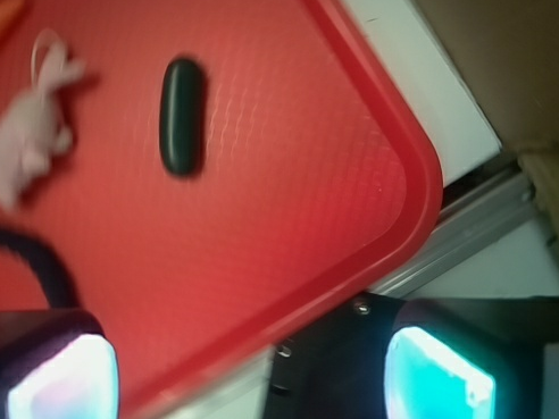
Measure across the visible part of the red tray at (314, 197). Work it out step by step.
Real size ≈ 26.2 cm
Edges: (28, 228), (345, 15)
Size in pixels = sqrt((345 - 28)^2 + (228 - 15)^2) = 382 px
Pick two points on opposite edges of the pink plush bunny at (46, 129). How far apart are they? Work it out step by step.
Real size ≈ 4.4 cm
Edges: (7, 109), (71, 142)
Size in pixels = sqrt((71 - 7)^2 + (142 - 109)^2) = 72 px
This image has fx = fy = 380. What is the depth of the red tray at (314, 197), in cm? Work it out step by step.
Depth = focal length * real size / size in pixels = 380 * 26.2 / 382 = 26.1 cm
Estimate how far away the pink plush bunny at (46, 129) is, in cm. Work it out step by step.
Depth = focal length * real size / size in pixels = 380 * 4.4 / 72 = 23.2 cm
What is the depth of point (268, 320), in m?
0.254
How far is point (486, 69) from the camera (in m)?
0.211
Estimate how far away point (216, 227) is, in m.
0.260
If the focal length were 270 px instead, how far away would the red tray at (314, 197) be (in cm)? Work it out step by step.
Depth = focal length * real size / size in pixels = 270 * 26.2 / 382 = 18.5 cm
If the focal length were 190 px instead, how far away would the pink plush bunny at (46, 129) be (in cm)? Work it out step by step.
Depth = focal length * real size / size in pixels = 190 * 4.4 / 72 = 11.6 cm
